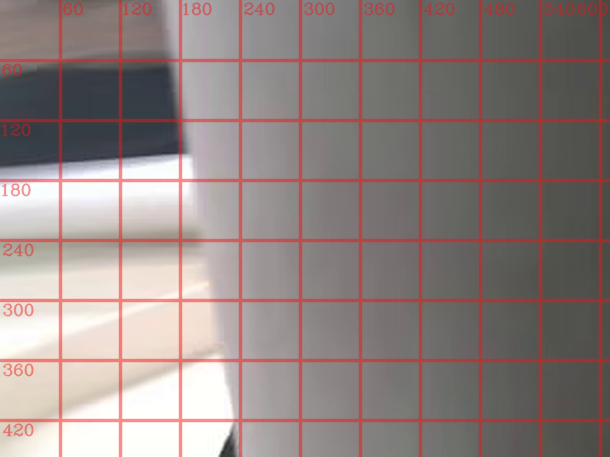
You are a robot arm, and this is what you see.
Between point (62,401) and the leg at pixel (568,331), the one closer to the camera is the leg at pixel (568,331).
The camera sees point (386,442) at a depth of 0.05 m.
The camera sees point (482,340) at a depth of 0.05 m.
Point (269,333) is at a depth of 0.05 m.
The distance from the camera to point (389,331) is 0.05 m.
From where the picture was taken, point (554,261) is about 0.04 m away.
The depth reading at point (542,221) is 0.04 m.
